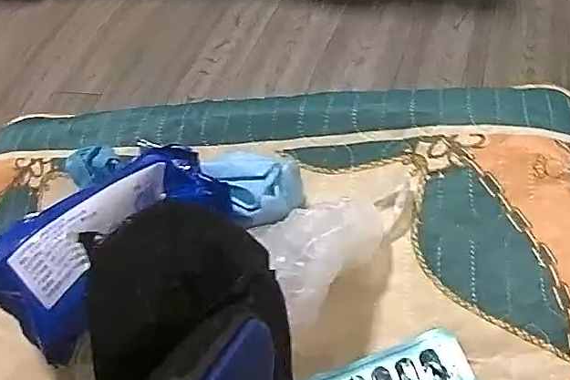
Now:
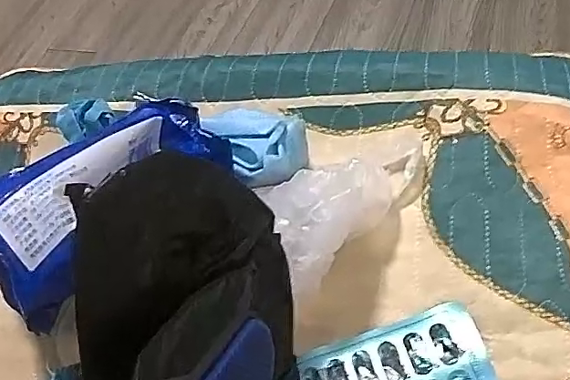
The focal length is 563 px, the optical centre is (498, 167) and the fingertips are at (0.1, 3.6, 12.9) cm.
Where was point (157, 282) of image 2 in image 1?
[163, 317]
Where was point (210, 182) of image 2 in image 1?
[207, 225]
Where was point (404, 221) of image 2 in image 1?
[395, 254]
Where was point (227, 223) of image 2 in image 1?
[225, 262]
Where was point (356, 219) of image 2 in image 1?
[348, 253]
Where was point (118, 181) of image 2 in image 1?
[125, 229]
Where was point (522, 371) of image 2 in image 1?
out of view
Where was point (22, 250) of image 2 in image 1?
[39, 289]
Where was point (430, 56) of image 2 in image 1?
[416, 95]
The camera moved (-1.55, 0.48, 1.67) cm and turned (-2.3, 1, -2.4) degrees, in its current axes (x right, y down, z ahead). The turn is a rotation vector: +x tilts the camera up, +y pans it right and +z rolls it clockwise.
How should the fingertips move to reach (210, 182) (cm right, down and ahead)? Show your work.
Match in image 1: (207, 225)
Lens distortion: too large to triangulate
Depth ≈ 17.6 cm
Right of the camera ≈ -9.9 cm
Down from the camera ≈ 0.5 cm
From the fingertips = (right, down, depth) - fingertips = (-9.9, 0.5, 17.6) - (0.1, 3.6, 12.9) = (-10.0, -3.1, 4.7) cm
Between the fingers? no
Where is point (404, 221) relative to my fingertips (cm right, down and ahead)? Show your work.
Match in image 1: (395, 254)
Lens distortion: small
Without the rotation = (395, 254) rotated by (2.3, -1, 2.4) degrees = (382, 227)
Parallax in x = 382 - 404 = -22 px
Pixels from centre = 382 - 498 = -116 px
Depth = (focal length · move right - pixels from centre · move ahead) / parallax = (563 · (-1.55) - (-116) · 1.67) / (-22) = (-872.65 - (-193.72)) / (-22) = -678.93 / (-22) = 30.9 cm
Right of the camera = (x - centre x) · depth / focal length = (404 - 498) · 30.9 / 563 = -5.2 cm
Down from the camera = (y - centre y) · depth / focal length = (221 - 167) · 30.9 / 563 = 3.0 cm
From the fingertips = (right, down, depth) - fingertips = (-5.2, 3.0, 30.9) - (0.1, 3.6, 12.9) = (-5.3, -0.6, 18.0) cm
Between the fingers? no
